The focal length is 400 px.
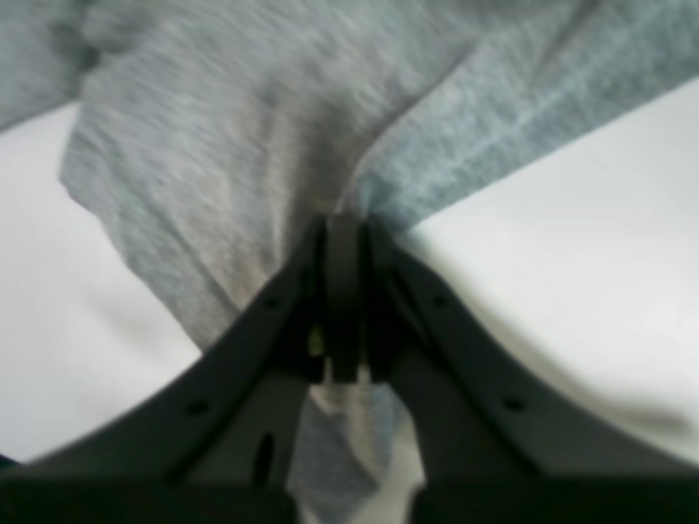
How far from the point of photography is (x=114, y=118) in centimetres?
13.5

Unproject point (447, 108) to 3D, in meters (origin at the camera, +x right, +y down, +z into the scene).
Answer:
(0.026, -0.041, 0.106)

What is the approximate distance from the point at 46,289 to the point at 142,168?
3.45 inches

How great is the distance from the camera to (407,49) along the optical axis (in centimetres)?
11.2

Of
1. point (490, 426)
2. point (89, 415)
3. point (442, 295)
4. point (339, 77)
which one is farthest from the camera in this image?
point (89, 415)

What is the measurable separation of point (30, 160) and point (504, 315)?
195mm

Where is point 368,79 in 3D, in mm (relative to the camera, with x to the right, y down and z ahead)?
(6, -53, 115)

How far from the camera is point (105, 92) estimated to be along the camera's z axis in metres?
0.135

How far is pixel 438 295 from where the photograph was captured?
3.30 inches

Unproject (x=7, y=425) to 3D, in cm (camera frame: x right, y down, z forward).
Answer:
(-16.8, 8.0, 19.7)

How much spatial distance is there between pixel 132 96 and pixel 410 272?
111 mm

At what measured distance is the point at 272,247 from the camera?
13.0 cm

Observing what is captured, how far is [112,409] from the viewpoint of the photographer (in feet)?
0.554

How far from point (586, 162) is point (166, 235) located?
13.2 cm

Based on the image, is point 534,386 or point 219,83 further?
point 219,83

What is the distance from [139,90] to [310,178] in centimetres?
6.5

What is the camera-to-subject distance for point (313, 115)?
0.397 ft

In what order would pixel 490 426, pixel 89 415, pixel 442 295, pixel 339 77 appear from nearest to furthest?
1. pixel 490 426
2. pixel 442 295
3. pixel 339 77
4. pixel 89 415

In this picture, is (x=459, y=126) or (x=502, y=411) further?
(x=459, y=126)

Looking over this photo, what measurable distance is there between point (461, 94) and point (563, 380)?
91 millimetres

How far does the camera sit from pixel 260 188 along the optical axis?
0.128 m

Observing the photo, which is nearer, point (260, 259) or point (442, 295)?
point (442, 295)

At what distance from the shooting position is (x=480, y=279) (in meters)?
0.127
